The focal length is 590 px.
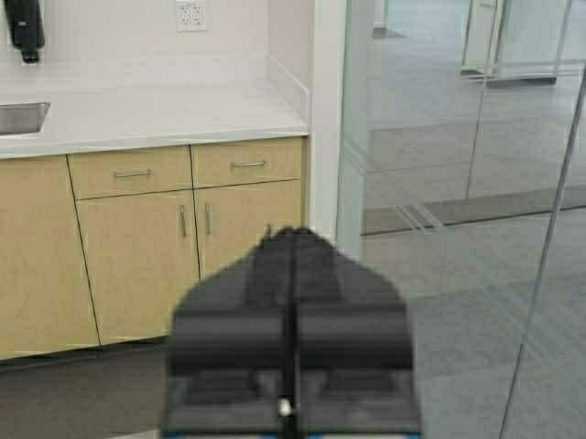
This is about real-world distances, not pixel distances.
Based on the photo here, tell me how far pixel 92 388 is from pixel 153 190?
25.59 inches

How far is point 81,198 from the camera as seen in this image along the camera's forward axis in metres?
1.621

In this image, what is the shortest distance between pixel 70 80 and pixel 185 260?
752mm

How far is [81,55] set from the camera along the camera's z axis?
1954 mm

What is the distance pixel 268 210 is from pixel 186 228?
0.250 metres

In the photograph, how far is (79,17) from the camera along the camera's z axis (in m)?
1.906

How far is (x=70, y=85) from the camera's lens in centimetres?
198.0

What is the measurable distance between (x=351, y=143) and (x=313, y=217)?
10.33 inches

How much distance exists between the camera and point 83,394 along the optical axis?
5.784ft

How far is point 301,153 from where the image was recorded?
1739 millimetres

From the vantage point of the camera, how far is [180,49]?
203.4 centimetres

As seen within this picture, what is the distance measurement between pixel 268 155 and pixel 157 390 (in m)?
0.791

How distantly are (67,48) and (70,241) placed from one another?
69.0cm

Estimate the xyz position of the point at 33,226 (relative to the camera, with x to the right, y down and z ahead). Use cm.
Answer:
(-78.3, 5.7, 161.9)

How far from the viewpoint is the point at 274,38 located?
79.31 inches

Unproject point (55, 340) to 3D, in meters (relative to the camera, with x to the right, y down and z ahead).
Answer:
(-0.797, 0.411, 1.785)

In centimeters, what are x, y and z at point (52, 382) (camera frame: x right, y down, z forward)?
(-81.6, 54.6, 180.8)

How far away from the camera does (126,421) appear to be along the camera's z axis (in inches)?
65.95
